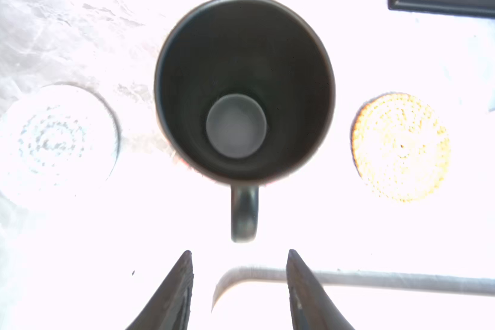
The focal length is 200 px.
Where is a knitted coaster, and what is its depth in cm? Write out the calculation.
Location: (52, 144)
Edges: (21, 99), (83, 192)
Span in pixels = √((83 − 21)² + (192 − 99)²) = 112 px
Real span ≈ 9.9 cm
Depth = focal length × real span ÷ span in pixels = 200 × 9.9 ÷ 112 = 17.7 cm
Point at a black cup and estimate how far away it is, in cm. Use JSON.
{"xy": [243, 89], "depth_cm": 18.2}
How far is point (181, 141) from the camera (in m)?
0.10
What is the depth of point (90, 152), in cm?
18.3
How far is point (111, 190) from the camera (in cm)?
18.7
